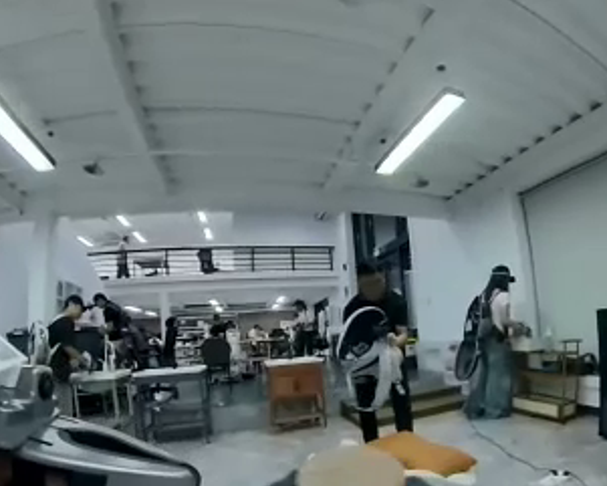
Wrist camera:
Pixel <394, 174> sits 3.86 m from the camera.
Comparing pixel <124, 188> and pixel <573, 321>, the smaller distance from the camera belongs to pixel <573, 321>.
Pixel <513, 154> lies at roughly 3.18 m from the camera.
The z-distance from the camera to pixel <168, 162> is 3.35 m.
